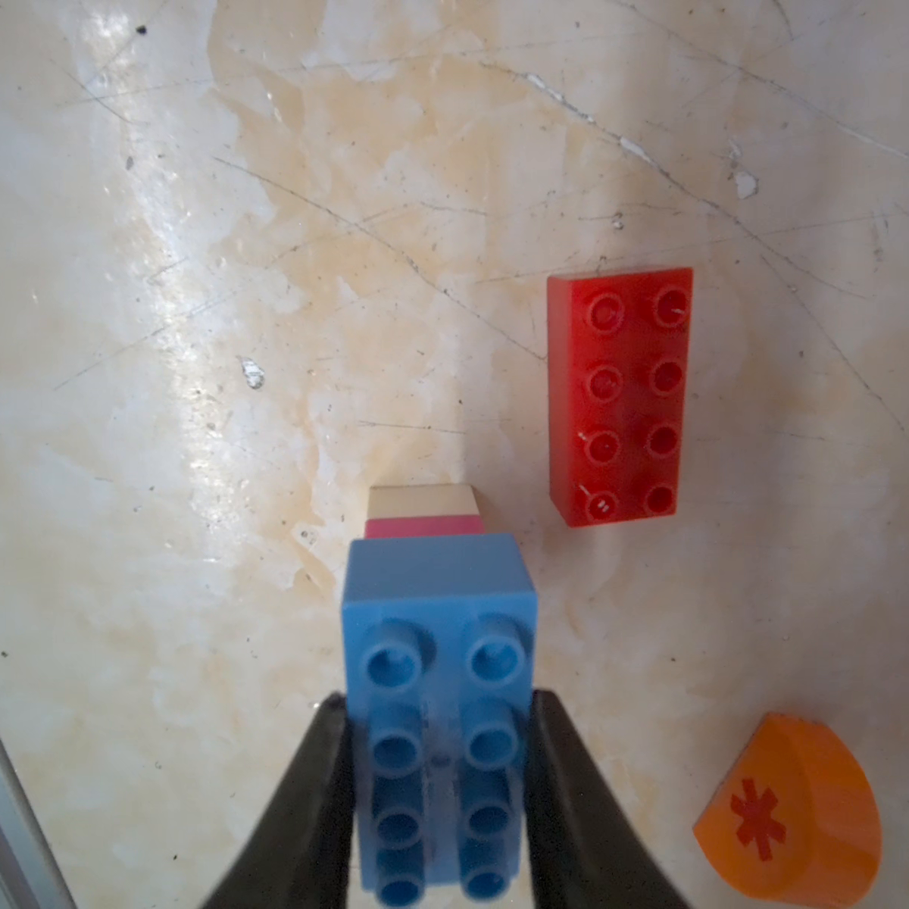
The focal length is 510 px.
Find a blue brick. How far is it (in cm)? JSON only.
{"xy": [441, 610], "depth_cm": 8.2}
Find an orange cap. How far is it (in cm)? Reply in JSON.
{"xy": [789, 835], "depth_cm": 18.2}
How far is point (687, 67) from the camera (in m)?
0.13
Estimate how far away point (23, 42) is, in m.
0.12
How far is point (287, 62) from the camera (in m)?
0.12
